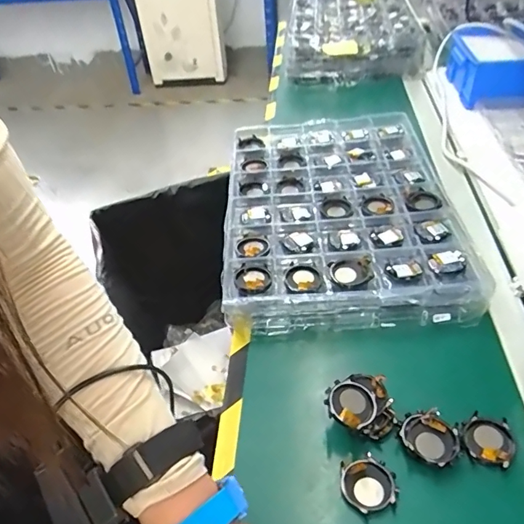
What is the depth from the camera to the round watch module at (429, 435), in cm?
42.5
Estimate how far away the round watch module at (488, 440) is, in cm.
42.4
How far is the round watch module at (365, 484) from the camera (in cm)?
40.8
